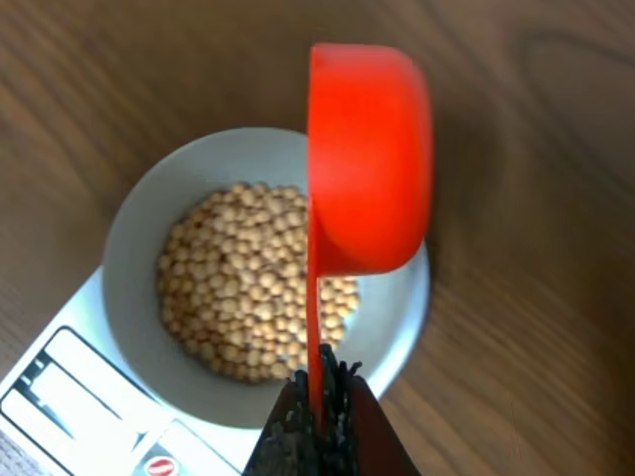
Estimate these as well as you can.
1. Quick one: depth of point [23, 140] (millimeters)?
278
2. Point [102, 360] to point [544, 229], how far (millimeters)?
257
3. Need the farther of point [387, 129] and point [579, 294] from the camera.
point [579, 294]
